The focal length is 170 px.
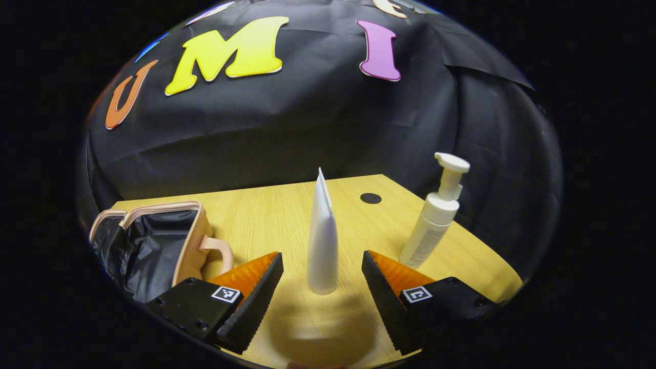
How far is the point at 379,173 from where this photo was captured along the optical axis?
0.52 meters

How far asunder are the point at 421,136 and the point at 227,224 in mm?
631

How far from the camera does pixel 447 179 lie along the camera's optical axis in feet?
0.44

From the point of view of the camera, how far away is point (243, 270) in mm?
96

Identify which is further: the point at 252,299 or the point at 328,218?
the point at 328,218

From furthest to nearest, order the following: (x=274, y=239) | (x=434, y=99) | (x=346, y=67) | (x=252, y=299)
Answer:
(x=434, y=99) → (x=346, y=67) → (x=274, y=239) → (x=252, y=299)

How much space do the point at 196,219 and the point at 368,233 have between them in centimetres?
28.4

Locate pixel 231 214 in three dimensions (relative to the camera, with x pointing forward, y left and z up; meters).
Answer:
(0.304, 0.208, -0.070)

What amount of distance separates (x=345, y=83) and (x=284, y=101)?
16.7cm

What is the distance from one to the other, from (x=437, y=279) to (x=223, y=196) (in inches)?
19.92

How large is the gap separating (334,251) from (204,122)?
0.42m

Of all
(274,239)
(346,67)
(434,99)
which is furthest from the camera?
(434,99)

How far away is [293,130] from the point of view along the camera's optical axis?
1.219ft

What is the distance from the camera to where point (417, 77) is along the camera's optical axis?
1.165 feet

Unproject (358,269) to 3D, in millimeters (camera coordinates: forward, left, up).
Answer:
(200, -44, -134)

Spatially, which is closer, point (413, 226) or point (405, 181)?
point (413, 226)

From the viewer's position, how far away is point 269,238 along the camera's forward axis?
0.836 feet

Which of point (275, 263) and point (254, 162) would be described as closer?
point (275, 263)

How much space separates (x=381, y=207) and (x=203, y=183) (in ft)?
1.56

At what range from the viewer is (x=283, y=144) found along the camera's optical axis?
38.4 centimetres

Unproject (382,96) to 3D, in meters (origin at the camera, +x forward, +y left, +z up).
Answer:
(0.378, -0.158, 0.292)

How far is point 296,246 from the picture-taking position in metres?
0.24

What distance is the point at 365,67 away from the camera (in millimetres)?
320
